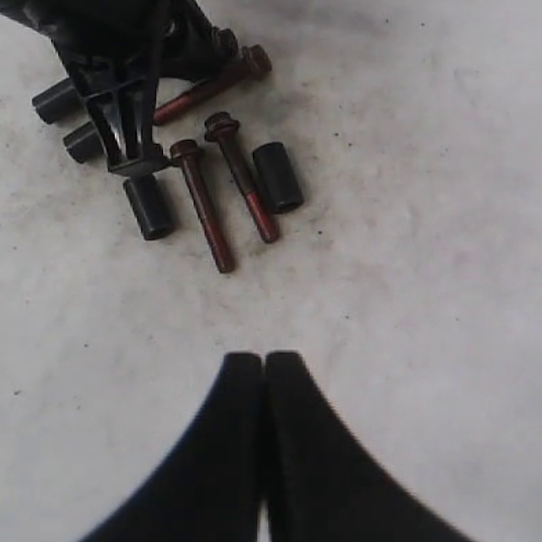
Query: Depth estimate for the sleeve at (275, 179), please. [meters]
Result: 0.344 m.
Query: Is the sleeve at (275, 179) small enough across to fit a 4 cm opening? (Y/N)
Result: Y.
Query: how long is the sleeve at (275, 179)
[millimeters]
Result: 37 mm.
